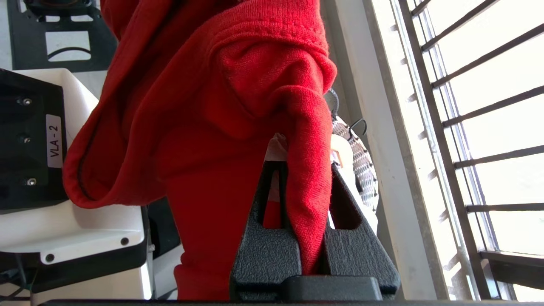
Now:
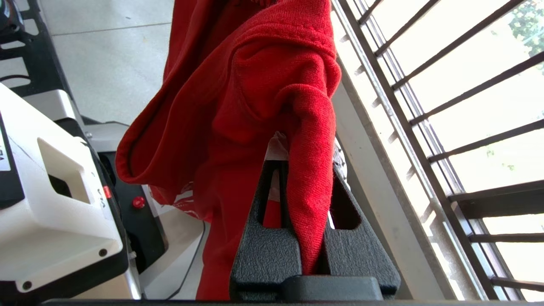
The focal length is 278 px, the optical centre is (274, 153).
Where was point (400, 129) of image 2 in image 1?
[441, 168]
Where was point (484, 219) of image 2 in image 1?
[515, 286]
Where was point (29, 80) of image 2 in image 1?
[89, 56]
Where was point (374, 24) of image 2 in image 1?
[437, 53]
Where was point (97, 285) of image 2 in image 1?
[113, 273]
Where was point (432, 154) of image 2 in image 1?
[471, 202]
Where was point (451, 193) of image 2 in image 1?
[484, 248]
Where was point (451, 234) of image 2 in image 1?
[472, 290]
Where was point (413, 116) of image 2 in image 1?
[459, 159]
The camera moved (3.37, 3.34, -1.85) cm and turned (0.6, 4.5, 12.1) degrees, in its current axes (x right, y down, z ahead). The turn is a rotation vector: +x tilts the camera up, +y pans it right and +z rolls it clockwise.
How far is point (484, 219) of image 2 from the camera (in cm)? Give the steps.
In image 1: (515, 286)
Lens distortion: small
Without the rotation = (515, 286) rotated by (-0.6, -4.5, -12.1) degrees = (501, 233)
Parallax in x = 501 - 484 = 17 px
Pixels from centre = 501 - 274 = 227 px
Depth = (focal length × move right - pixels from centre × move ahead) / parallax = (278 × 3.37 - 227 × (-1.85)) / 17 = (936.86 - (-419.95)) / 17 = 1356.81 / 17 = 79.8 cm
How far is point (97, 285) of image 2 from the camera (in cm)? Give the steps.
In image 1: (113, 273)
Lens distortion: small
Without the rotation = (113, 273) rotated by (-0.6, -4.5, -12.1) degrees = (113, 317)
Parallax in y = 317 - 285 = 32 px
Pixels from centre = 317 - 153 = 164 px
Depth = (focal length × move down - pixels from centre × move ahead) / parallax = (278 × 3.34 - 164 × (-1.85)) / 32 = (928.52 - (-303.4)) / 32 = 1231.92 / 32 = 38.5 cm
